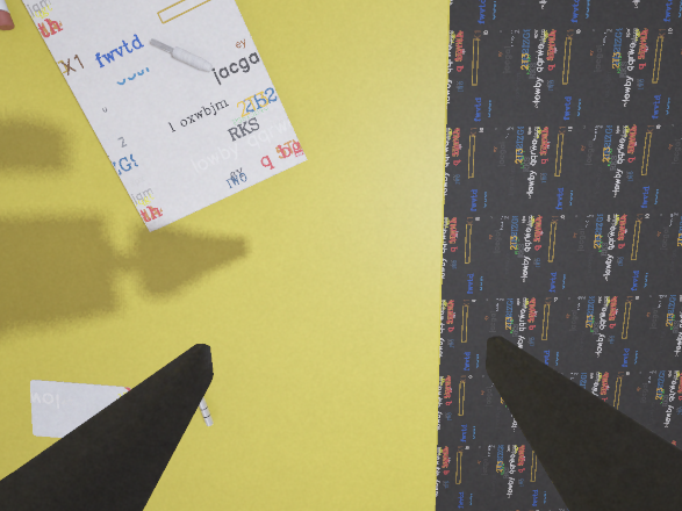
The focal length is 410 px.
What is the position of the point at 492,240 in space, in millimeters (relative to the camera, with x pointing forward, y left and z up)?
(955, -354, 34)

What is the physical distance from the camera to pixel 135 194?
318 mm

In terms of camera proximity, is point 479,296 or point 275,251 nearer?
point 275,251

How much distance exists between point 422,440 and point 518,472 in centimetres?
90.3

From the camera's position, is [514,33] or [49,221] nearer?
[49,221]

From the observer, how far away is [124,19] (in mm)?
293

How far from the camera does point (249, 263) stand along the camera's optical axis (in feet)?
1.113

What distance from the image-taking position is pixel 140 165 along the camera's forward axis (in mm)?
314

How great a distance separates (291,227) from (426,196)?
0.369 ft

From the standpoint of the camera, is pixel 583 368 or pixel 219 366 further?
pixel 583 368

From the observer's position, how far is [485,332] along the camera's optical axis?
3.280 ft

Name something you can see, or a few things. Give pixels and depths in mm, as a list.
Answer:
- book (159, 98): 304 mm
- card (67, 404): 363 mm
- plug (185, 56): 291 mm

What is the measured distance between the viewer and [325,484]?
0.381 metres

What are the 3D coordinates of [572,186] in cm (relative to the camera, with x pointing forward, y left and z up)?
(93.0, -53.0, 15.8)

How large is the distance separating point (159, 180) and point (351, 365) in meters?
0.217

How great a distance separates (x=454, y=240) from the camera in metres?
0.955

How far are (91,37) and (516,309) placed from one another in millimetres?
963

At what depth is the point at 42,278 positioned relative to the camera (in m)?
0.341
